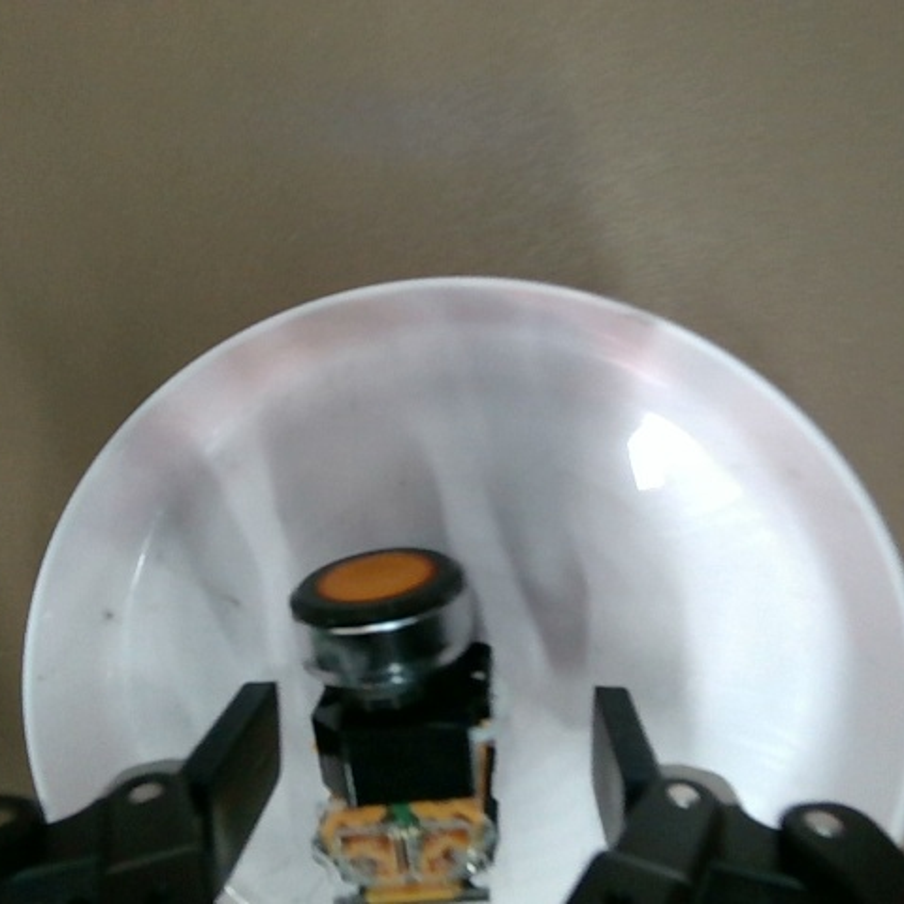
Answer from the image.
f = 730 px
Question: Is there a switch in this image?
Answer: yes

